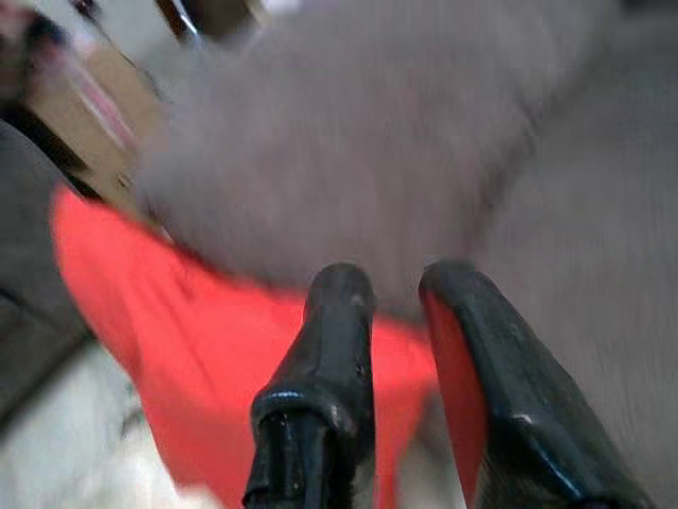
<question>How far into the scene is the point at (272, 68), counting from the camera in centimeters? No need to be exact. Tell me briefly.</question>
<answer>33 cm, roughly.</answer>
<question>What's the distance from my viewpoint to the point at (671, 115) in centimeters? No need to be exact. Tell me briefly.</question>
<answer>About 36 cm from the camera.</answer>
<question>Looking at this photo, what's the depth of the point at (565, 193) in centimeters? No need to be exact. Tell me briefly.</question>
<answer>Estimated at 35 cm.</answer>
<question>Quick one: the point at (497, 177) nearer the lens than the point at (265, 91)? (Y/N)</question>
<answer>N.</answer>
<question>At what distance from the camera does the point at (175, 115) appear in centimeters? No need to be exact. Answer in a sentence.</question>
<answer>I'd estimate 34 cm.</answer>
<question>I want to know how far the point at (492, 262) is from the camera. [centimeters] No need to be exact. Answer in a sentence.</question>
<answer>It's 34 cm away.</answer>
